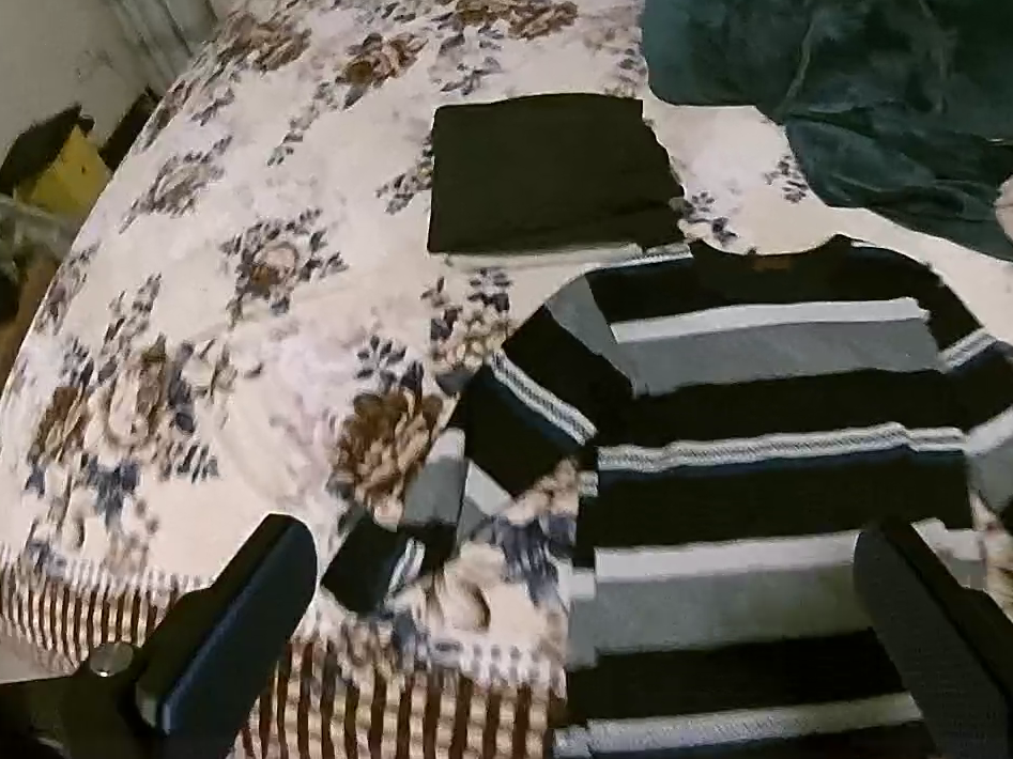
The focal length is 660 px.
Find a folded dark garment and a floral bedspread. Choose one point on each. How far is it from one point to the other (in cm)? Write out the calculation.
Folded dark garment: at (546, 173), depth ≈ 79.8 cm
Floral bedspread: at (235, 285), depth ≈ 84.3 cm
Difference across the image ≈ 46.3 cm
Depth difference = 84.3 - 79.8 = 4.5 cm
Straight-line distance = √(difference across the image² + depth difference²) = √(46.3² + 4.5²) = 46.5 cm
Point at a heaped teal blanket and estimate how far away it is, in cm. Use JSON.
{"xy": [888, 29], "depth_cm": 83.7}
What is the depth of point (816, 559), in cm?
59.8
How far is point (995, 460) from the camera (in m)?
0.622
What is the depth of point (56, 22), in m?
1.511
